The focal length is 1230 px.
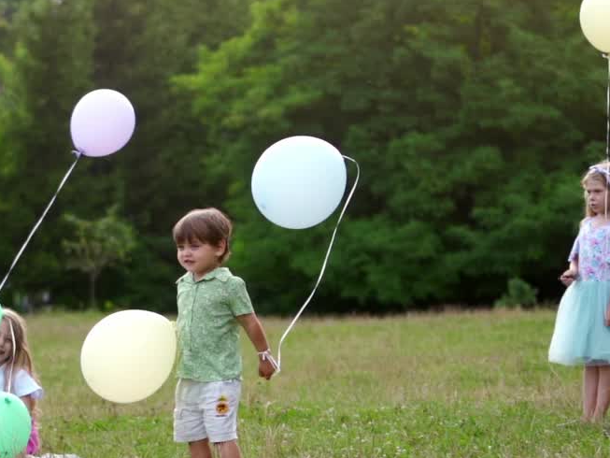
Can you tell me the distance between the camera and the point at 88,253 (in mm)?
36744

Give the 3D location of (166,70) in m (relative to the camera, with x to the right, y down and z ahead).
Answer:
(-4.82, -5.52, 42.67)

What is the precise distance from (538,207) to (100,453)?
77.0 ft

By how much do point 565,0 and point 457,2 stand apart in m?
3.51

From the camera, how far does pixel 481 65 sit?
32446 mm

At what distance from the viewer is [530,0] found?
34.1 meters

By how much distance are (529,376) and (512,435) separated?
3.56m

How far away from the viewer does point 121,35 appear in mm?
42958

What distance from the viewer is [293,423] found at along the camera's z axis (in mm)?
9514

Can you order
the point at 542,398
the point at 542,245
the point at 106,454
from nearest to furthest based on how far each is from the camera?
the point at 106,454 → the point at 542,398 → the point at 542,245

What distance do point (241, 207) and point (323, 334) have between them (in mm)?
18377

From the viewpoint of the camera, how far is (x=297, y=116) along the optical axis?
1388 inches

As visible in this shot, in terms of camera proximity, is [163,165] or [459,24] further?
[163,165]

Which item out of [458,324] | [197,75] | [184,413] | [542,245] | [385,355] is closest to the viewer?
[184,413]

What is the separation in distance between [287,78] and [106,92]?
27012 mm

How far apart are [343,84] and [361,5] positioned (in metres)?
2.40

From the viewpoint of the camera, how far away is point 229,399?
644 cm

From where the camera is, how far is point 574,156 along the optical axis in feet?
106

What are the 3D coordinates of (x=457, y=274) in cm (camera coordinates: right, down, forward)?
(396, 119, 3250)

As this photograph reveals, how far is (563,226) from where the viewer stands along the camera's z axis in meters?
30.5

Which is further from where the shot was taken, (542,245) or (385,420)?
(542,245)

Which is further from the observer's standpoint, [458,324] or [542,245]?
[542,245]

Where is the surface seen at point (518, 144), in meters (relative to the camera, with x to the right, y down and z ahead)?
(5.61, -2.23, 32.96)
